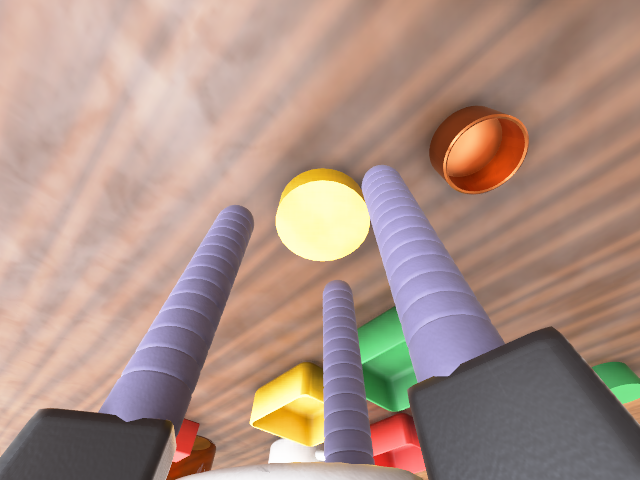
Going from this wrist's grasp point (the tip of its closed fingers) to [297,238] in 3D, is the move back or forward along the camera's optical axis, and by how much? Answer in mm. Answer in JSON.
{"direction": "forward", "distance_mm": 28}

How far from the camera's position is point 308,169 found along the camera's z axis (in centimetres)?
16.3

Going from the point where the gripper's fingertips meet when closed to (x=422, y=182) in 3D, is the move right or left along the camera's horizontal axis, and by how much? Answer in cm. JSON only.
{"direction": "right", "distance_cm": 6.3}

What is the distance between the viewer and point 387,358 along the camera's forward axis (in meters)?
0.269

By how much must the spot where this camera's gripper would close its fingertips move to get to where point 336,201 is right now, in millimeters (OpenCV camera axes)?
(10, -17, 14)

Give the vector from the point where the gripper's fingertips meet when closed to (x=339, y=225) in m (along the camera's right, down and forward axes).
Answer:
(0.013, -0.004, 0.023)

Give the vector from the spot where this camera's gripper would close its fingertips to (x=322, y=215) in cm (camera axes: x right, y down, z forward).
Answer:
(0.2, -0.9, 1.9)

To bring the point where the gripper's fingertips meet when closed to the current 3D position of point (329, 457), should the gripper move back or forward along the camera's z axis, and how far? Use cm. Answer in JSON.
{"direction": "back", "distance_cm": 5.1}

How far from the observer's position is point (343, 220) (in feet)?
0.530

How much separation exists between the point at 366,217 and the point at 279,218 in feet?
0.167

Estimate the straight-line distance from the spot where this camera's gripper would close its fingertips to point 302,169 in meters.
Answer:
0.044

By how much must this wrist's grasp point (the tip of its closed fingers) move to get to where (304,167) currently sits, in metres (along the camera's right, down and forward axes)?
(-0.008, -0.038, 0.021)

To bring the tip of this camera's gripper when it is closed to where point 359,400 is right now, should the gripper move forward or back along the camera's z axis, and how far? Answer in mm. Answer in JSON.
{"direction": "back", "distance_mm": 39}

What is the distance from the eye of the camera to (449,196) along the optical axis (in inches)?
6.79

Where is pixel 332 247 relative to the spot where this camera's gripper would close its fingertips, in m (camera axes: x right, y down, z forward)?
(0.009, 0.010, 0.032)

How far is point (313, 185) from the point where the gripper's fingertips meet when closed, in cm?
2.6

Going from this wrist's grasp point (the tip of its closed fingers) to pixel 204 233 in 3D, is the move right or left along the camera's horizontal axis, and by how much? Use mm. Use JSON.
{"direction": "left", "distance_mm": 78}

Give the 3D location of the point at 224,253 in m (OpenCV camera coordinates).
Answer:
(-0.034, 0.005, 0.099)

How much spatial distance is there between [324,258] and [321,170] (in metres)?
0.056

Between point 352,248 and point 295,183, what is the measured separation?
0.054 m
